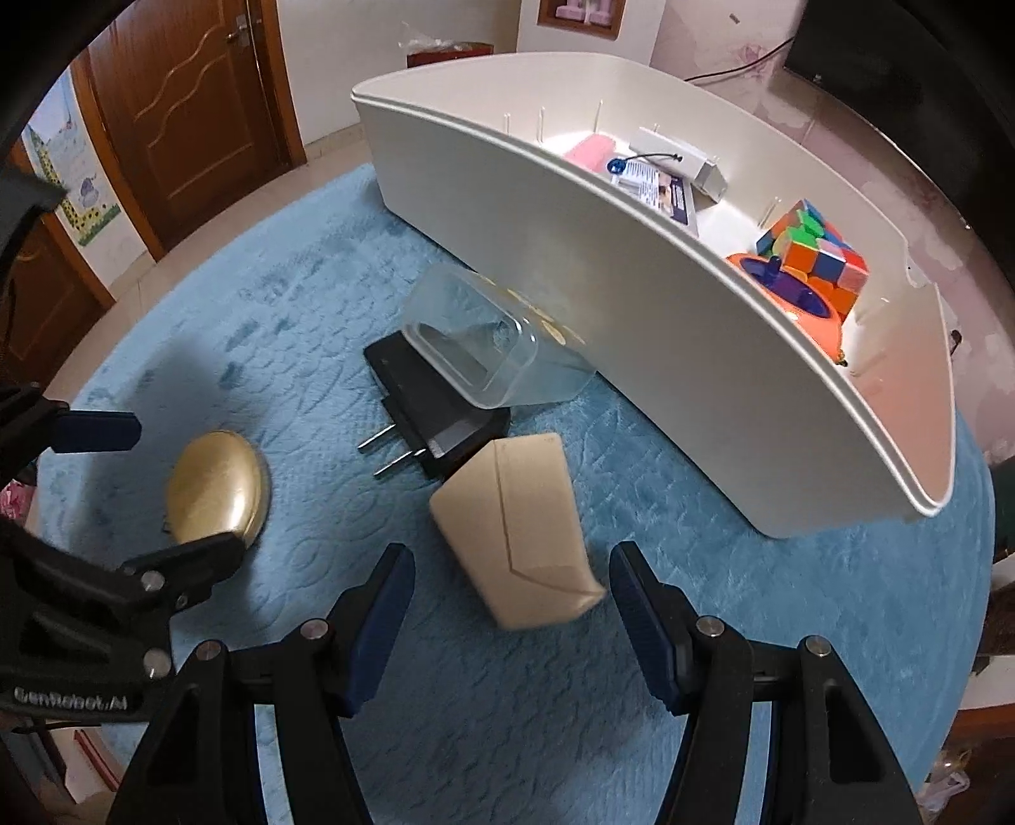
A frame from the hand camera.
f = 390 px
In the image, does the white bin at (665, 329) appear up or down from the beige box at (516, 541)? Up.
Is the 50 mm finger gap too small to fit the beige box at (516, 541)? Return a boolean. False
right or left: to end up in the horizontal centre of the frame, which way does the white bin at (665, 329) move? Left.
